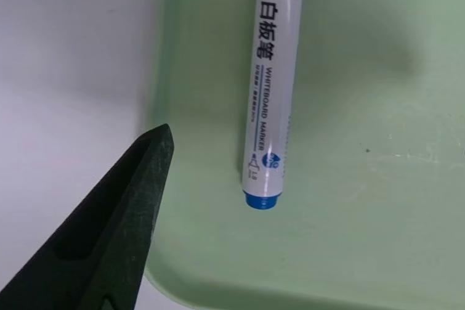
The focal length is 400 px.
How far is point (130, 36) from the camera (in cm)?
14.9
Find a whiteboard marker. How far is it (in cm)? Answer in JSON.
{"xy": [275, 74], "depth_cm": 13.8}
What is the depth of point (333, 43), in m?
0.150
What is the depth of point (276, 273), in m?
0.187
